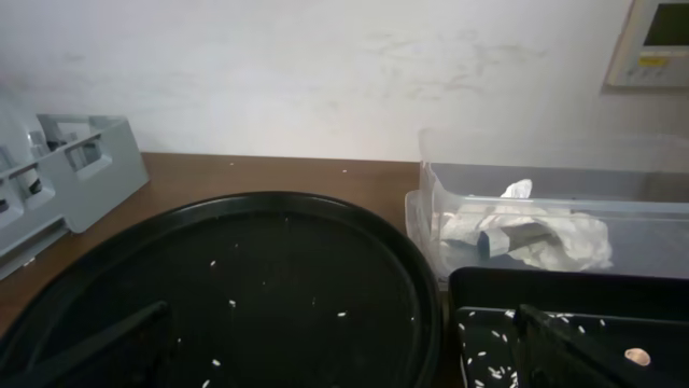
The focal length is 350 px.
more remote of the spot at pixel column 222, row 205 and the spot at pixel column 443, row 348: The spot at pixel column 222, row 205.
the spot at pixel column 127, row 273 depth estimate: 36.3 cm.
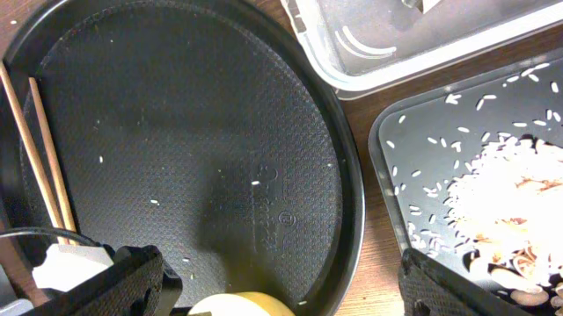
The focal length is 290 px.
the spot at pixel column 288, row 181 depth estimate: 23.0 cm.
